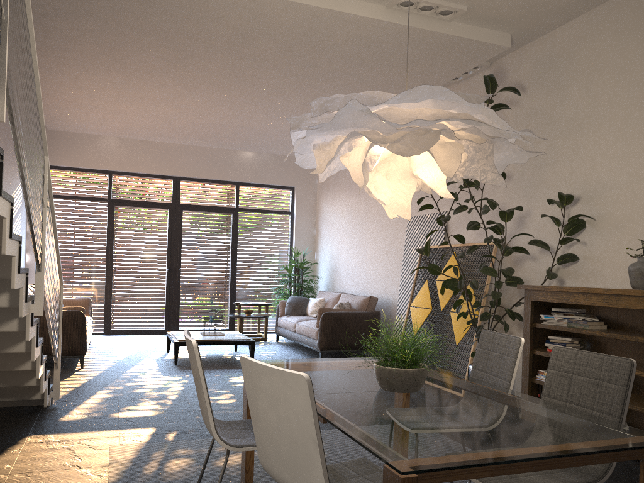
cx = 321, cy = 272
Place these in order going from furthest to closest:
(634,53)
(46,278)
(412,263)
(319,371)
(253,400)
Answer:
(412,263) → (634,53) → (46,278) → (319,371) → (253,400)

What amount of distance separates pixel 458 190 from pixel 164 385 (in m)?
3.96

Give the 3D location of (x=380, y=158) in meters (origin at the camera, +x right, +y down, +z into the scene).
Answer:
(0.25, -0.49, 2.38)

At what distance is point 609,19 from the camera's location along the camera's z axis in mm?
4604

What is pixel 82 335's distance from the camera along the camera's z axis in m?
6.55

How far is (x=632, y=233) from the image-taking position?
4.33 meters

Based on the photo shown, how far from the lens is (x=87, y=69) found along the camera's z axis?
6261 millimetres

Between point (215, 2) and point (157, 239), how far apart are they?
6.24 metres

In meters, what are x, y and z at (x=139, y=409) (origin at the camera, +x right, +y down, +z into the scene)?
(-1.55, 1.17, 4.75)

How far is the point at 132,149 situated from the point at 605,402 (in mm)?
9298

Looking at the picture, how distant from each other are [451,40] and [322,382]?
13.0 feet

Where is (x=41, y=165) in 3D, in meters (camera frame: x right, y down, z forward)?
(-1.65, -0.63, 3.28)

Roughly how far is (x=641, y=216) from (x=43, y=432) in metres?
4.74

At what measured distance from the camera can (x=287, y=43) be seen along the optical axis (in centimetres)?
537

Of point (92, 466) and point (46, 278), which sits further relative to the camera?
point (46, 278)

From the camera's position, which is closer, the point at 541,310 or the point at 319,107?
the point at 319,107

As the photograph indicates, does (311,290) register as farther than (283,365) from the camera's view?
Yes

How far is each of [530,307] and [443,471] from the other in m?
3.57

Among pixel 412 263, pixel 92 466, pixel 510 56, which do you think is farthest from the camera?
pixel 412 263

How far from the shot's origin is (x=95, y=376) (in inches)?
241

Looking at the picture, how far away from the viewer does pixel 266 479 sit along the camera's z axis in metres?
3.23

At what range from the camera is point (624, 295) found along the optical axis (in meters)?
3.90

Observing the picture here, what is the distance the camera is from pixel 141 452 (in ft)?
11.9
